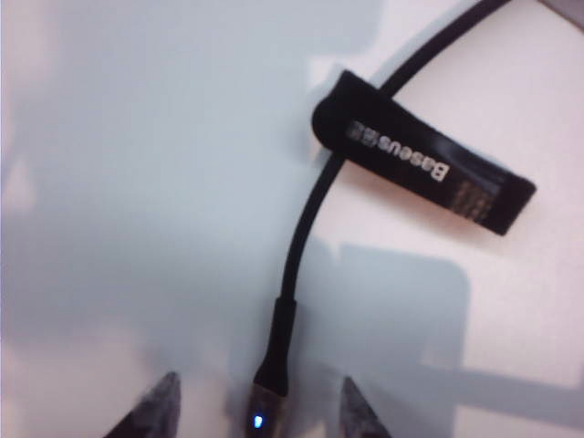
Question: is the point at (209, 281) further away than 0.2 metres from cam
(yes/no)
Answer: No.

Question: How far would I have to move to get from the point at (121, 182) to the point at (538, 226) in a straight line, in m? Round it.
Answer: 0.11 metres.

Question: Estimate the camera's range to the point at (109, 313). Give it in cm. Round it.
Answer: 13 centimetres.

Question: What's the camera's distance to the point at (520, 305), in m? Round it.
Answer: 0.10 metres.

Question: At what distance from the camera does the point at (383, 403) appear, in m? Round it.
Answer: 0.11 metres.

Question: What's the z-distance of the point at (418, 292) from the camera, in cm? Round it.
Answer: 10 centimetres.

